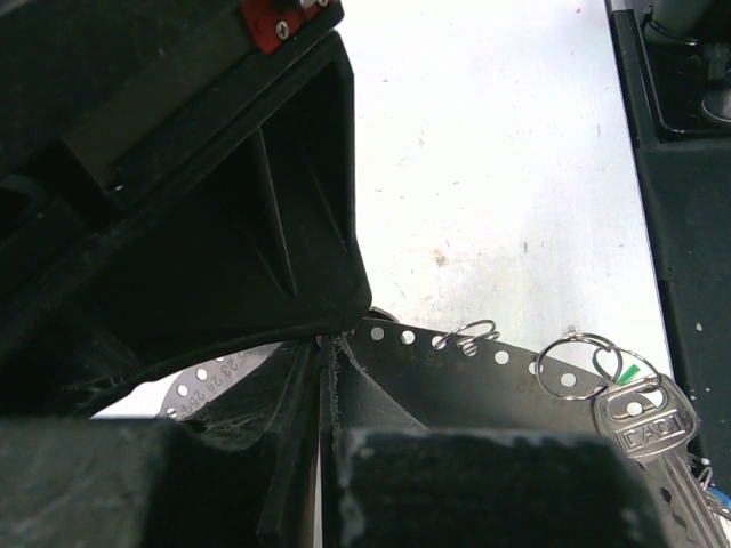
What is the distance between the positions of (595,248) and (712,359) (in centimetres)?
6.8

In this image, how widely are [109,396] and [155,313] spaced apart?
0.65 inches

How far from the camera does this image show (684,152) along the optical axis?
0.27 meters

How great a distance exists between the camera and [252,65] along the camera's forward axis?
0.07 meters

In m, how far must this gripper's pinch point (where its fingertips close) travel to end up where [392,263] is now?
0.12

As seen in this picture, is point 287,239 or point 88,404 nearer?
point 88,404

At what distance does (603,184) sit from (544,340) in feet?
0.33

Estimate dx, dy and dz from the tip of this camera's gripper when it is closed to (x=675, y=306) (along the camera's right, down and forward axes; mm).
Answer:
(150, -4, 74)

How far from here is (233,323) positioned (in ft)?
0.31

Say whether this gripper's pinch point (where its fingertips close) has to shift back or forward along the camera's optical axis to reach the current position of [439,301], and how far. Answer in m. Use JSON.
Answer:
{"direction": "forward", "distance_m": 0.094}

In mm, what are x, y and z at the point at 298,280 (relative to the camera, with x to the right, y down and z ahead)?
(-15, 1, 110)

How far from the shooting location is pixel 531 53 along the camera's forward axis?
0.35 meters

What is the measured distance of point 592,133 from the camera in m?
0.29

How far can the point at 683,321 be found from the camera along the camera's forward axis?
0.717ft

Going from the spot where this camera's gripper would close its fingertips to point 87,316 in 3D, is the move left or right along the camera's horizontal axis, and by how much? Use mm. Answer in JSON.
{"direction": "left", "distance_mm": 24}

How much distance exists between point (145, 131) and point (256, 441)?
0.04m

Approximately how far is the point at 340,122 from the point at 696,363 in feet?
0.62

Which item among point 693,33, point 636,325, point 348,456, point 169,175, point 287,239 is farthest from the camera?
point 693,33

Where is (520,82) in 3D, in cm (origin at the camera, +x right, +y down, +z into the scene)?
(10.2, -12.6, 33.3)

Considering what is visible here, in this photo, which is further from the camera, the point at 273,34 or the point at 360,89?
the point at 360,89

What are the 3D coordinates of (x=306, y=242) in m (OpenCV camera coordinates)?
(-0.013, -0.007, 0.109)

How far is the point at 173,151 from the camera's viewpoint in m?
0.06

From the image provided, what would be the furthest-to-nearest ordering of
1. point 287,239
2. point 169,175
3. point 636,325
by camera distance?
point 636,325 → point 287,239 → point 169,175

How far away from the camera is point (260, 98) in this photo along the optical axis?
0.07m

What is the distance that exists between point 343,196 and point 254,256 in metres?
0.03

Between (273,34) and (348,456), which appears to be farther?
(273,34)

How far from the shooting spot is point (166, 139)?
0.06 metres
